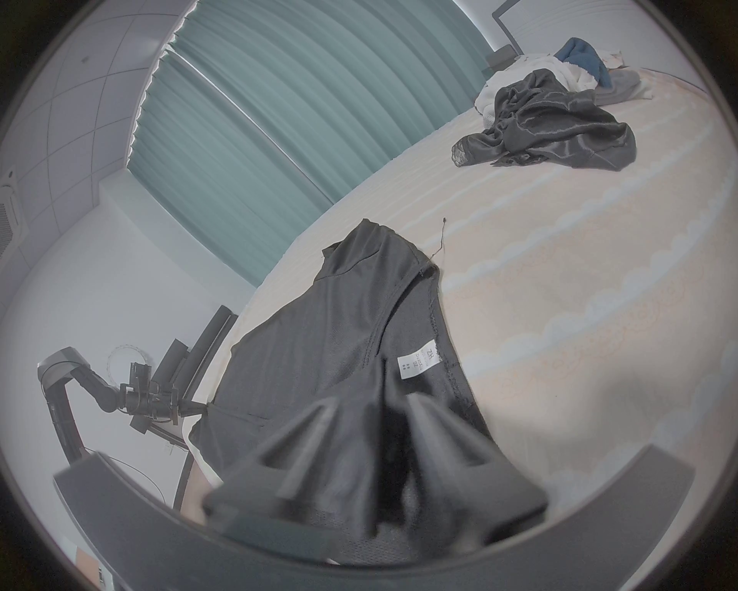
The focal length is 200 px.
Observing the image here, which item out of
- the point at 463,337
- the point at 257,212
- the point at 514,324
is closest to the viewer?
the point at 514,324

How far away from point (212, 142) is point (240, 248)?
1191mm

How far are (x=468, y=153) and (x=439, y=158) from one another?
0.621 feet

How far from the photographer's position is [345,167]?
1.399 m

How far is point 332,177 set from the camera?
1463 millimetres

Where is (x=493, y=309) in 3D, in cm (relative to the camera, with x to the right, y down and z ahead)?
(8.6, 1.0, 12.4)

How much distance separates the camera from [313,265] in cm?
52.0

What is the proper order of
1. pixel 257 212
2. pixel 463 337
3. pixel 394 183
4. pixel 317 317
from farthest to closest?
pixel 257 212 → pixel 394 183 → pixel 317 317 → pixel 463 337

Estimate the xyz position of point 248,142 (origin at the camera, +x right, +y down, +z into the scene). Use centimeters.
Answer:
(-100.2, -128.4, 125.0)

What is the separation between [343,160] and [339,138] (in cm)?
17.4

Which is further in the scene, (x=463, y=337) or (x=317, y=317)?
(x=317, y=317)

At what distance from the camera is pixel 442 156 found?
17.16 inches

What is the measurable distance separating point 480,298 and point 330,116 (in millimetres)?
1674

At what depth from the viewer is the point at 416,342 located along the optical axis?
5.85 inches

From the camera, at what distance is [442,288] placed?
6.67 inches

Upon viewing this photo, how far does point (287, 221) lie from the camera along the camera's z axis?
1796 mm

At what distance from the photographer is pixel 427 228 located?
252mm

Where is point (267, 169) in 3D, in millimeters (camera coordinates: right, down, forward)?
(-873, -1092, 1435)

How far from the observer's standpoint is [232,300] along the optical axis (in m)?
2.208

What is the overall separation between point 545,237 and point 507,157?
18.8 centimetres

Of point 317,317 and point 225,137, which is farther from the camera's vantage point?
point 225,137

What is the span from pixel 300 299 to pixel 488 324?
1.129 ft

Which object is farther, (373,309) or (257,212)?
(257,212)
